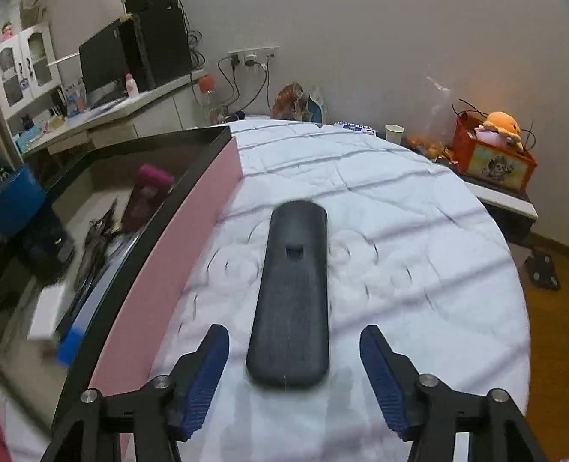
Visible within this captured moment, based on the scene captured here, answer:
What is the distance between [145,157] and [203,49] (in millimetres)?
1118

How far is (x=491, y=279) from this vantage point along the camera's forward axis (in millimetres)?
153

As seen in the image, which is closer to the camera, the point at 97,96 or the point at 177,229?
the point at 177,229

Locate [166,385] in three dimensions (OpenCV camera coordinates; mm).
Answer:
(-38, 47, 67)

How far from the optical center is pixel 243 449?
9.7 centimetres

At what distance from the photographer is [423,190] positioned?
0.765ft

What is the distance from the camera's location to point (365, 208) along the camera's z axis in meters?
0.219

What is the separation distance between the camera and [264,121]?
395 mm

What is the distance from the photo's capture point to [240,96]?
1146 millimetres

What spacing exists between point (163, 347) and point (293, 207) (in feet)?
0.457

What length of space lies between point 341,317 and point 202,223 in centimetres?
12.9

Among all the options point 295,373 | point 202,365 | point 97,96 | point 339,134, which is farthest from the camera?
point 97,96

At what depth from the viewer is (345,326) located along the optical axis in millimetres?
144

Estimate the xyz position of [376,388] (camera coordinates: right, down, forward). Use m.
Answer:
(0.035, 0.060, 0.084)

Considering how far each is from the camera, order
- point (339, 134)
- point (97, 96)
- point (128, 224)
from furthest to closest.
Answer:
point (97, 96) → point (339, 134) → point (128, 224)

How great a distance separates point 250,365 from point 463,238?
0.190 m

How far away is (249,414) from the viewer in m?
0.111

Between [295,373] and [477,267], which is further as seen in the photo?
[477,267]

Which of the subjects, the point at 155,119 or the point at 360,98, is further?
the point at 360,98

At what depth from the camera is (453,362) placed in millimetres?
116

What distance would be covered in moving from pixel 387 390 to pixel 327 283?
9.7 centimetres

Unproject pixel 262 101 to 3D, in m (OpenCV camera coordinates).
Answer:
(-0.108, -0.612, 1.138)

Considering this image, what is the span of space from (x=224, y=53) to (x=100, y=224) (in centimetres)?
116.5
